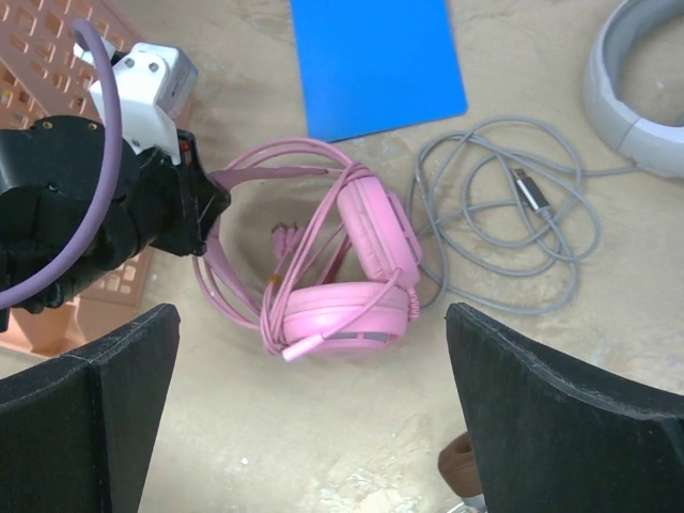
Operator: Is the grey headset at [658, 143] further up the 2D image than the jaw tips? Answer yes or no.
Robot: yes
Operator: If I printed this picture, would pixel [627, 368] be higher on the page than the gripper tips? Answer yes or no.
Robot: no
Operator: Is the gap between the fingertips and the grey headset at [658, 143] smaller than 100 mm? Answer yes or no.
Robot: no
